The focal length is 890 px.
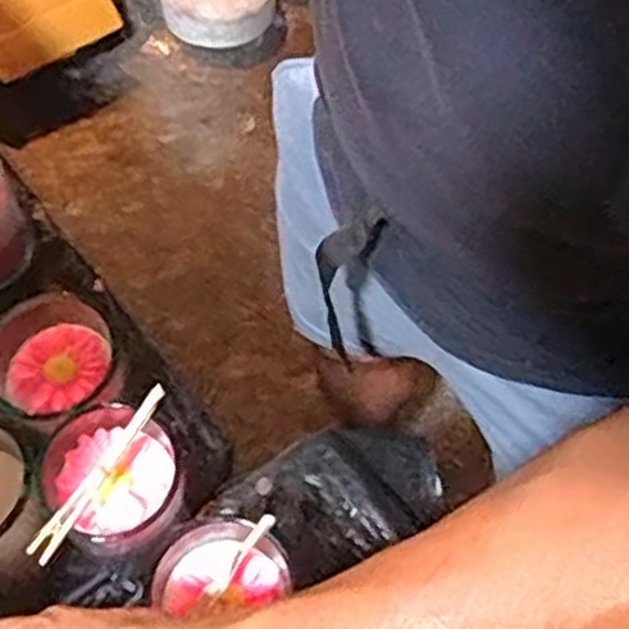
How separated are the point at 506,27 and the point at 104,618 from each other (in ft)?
0.893

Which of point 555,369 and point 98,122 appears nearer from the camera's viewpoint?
point 555,369

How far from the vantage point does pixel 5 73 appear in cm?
145.0

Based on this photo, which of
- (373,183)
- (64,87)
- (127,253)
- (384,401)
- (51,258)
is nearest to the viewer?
(373,183)

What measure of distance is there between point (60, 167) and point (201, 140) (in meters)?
0.240

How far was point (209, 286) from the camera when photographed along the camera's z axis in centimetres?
137.8

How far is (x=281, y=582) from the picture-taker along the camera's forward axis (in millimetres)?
442

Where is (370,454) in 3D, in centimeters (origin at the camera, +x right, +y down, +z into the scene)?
(3.6, 8.8, 56.6)

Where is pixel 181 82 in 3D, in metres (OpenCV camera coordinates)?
(-0.239, -0.416, 1.580)

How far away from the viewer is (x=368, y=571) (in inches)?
13.90

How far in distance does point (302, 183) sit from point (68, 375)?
216 mm

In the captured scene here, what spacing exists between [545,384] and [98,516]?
0.898 ft

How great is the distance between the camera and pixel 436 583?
0.336m

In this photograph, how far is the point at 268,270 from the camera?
1.403m

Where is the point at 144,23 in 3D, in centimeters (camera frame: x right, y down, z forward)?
(-31.7, -54.0, 163.2)

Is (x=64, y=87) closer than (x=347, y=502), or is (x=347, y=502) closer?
(x=347, y=502)

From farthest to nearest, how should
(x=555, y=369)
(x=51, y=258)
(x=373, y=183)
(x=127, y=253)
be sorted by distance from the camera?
(x=127, y=253), (x=51, y=258), (x=555, y=369), (x=373, y=183)

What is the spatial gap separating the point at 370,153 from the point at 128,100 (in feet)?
4.178

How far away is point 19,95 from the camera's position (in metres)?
1.527

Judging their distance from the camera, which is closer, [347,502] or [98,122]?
[347,502]

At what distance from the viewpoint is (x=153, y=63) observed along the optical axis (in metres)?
1.607

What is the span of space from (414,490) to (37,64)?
46.28 inches

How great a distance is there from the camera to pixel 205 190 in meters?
1.460
